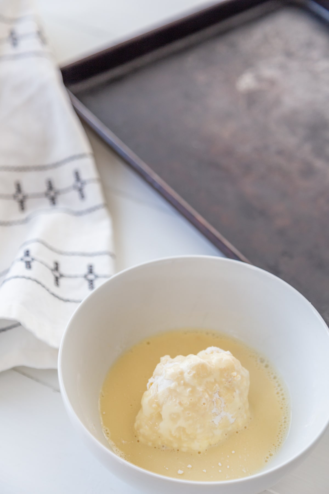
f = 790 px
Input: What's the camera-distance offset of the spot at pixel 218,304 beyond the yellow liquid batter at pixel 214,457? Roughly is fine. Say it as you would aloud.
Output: Six centimetres.
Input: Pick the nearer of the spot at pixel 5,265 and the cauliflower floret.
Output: The cauliflower floret.
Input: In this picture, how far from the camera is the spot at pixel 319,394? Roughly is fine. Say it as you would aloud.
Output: Thirty-nine centimetres.
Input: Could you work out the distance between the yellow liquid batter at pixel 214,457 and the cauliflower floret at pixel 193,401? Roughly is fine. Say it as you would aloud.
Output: Three centimetres.
